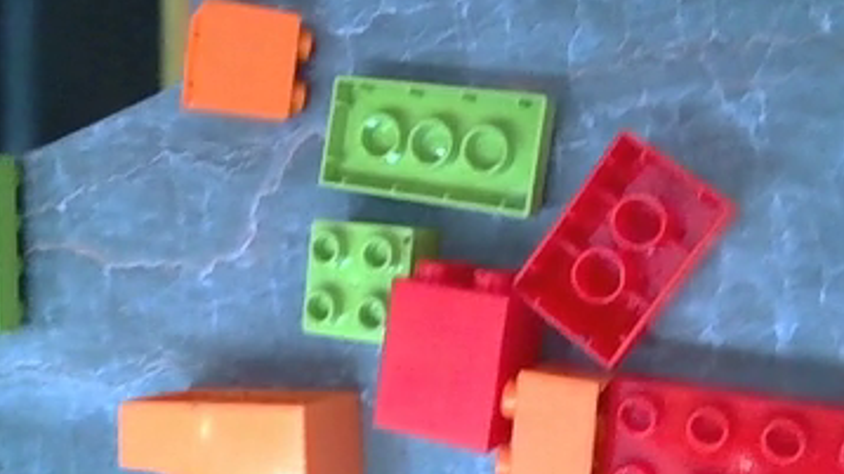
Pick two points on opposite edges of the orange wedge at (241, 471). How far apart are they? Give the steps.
Physical size ≈ 6.3 cm
Edge pixels: (145, 473), (366, 469)
Size in pixels = √((366 − 145)² + (473 − 469)²) = 221 px
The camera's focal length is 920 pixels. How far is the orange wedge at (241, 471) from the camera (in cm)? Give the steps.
Depth = focal length × physical size / size in pixels = 920 × 6.3 / 221 = 26.2 cm
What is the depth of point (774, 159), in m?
0.226
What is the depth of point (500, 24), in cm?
25.9
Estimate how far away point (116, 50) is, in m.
0.181
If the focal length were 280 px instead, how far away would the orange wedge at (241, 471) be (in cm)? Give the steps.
Depth = focal length × physical size / size in pixels = 280 × 6.3 / 221 = 8.0 cm
